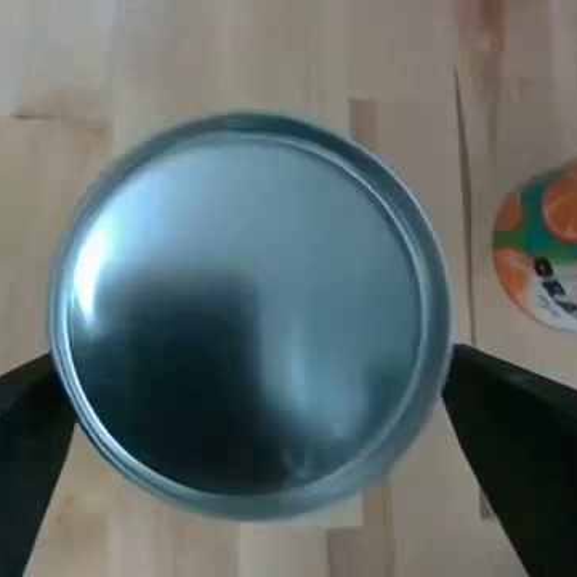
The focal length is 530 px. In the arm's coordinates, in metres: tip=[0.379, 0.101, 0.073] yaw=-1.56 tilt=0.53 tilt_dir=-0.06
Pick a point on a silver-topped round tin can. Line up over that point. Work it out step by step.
Silver-topped round tin can: at (249, 313)
Where the gripper would land: (275, 377)
Error right in the image ≈ -0.007 m
Error up in the image ≈ 0.011 m
Image right, in the arm's axes = (cos(yaw), sin(yaw)) = (cos(-1.56), sin(-1.56)) = (0.011, -1.000)
Image up, in the arm's axes = (-sin(yaw), cos(yaw)) = (1.000, 0.011)
Move = error right × image right + error up × image up = -0.007 × (0.011, -1.000) + 0.011 × (1.000, 0.011) = (0.011, 0.007) m
Goal = tip + move = (0.379, 0.101) + (0.011, 0.007) = (0.390, 0.108) m
Length of the move = √(0.011² + 0.007²) = 0.013 m
Lined up to begin with (within 0.02 m)? 0.013 < 0.02, so yes
